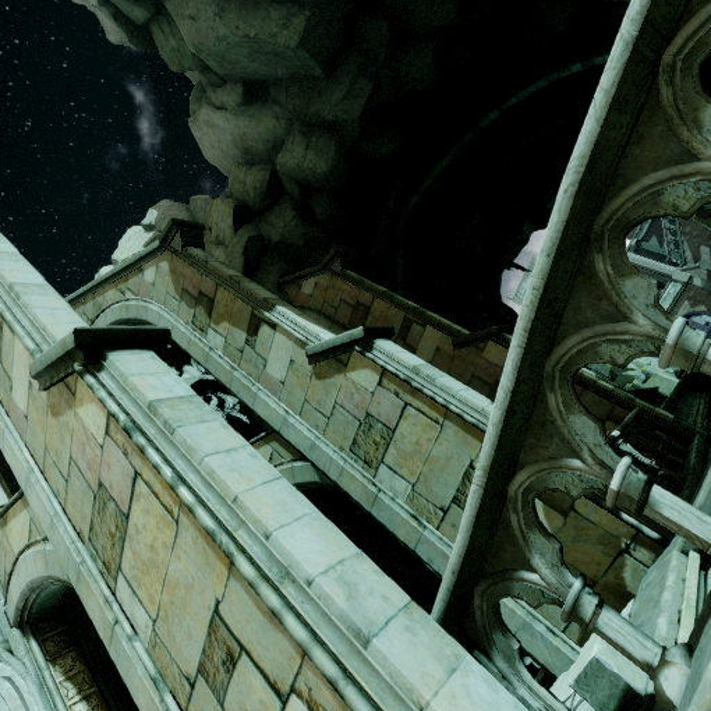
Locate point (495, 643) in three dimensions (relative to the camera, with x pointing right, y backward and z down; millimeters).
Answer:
(848, -2595, 1742)

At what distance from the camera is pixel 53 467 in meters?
5.02

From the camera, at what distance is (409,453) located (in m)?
7.02

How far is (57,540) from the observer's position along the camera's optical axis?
16.0ft

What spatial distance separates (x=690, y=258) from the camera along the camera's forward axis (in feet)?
141

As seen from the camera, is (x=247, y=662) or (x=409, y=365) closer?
(x=247, y=662)

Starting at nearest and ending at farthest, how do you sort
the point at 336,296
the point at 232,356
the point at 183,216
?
the point at 232,356
the point at 336,296
the point at 183,216

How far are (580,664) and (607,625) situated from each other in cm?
122

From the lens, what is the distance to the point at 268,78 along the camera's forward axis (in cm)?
1558

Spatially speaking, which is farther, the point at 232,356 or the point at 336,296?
the point at 336,296

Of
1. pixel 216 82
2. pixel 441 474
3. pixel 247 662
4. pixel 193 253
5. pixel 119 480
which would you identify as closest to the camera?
pixel 247 662

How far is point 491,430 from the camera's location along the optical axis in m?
2.41

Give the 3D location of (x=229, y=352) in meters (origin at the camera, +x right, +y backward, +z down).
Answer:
(-2.77, -9.83, -0.05)

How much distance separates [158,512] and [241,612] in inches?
44.9

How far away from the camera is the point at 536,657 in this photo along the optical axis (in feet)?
19.0

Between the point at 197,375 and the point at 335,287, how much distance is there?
19.6 ft

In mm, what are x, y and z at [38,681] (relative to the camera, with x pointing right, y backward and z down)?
(-4662, -6294, 4798)

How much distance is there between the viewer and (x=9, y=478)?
979 centimetres

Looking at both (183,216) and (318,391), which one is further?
(183,216)

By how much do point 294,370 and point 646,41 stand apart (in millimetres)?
7186

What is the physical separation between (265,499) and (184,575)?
3.21 ft

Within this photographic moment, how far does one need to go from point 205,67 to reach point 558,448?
18.3m

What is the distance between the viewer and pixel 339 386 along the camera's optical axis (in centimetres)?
787
